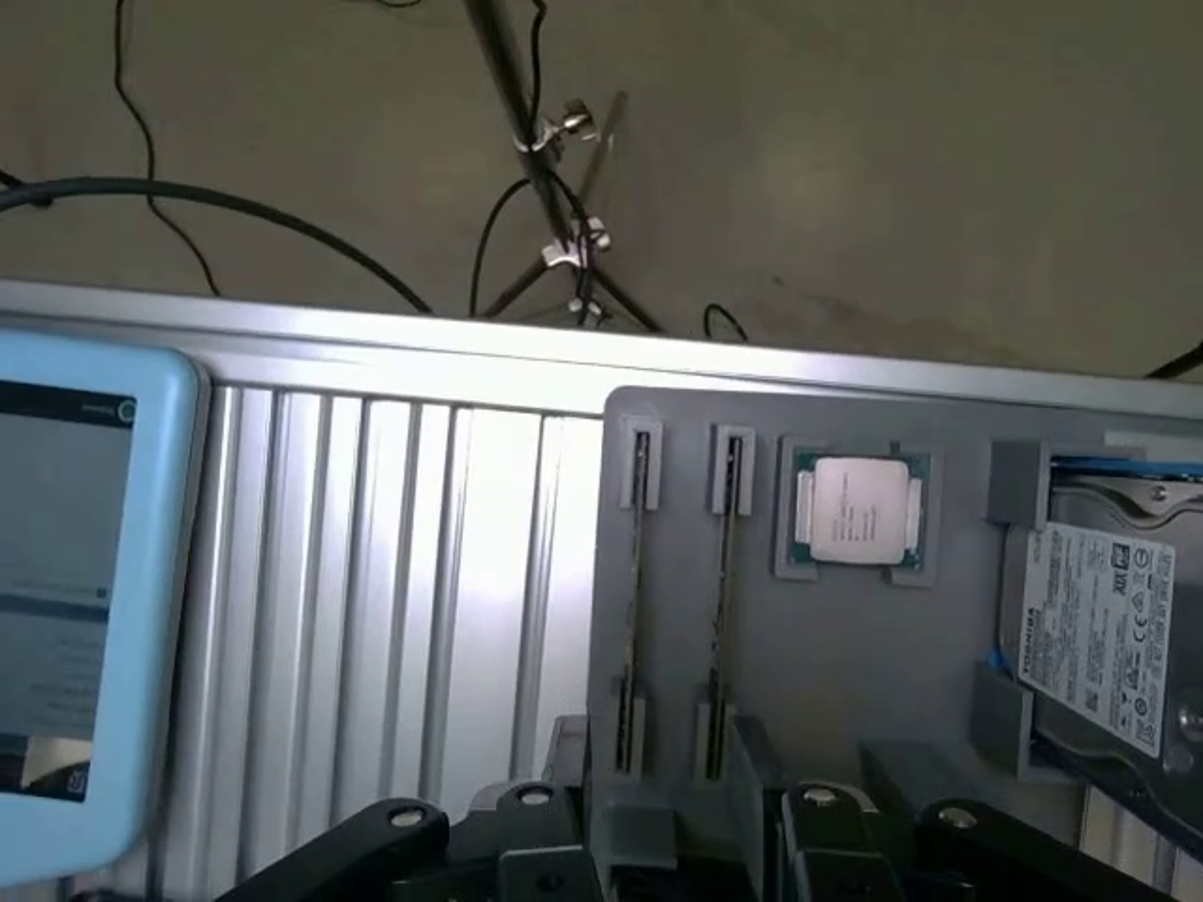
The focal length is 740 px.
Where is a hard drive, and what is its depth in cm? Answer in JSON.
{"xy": [1108, 628], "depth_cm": 23.3}
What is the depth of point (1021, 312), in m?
1.156
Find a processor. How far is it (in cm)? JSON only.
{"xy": [856, 508], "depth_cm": 29.4}
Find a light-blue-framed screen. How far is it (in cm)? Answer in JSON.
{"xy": [76, 583], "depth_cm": 29.7}
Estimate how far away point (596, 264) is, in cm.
80.7
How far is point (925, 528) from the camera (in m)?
0.295
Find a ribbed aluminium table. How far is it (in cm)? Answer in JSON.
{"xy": [416, 562], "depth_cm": 32.6}
